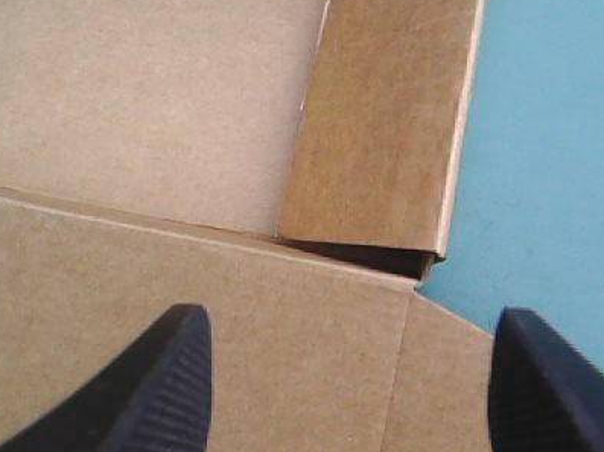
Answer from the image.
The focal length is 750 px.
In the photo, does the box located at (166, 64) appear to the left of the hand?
Yes.
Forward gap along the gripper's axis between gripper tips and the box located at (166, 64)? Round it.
About 26 cm, forward only.
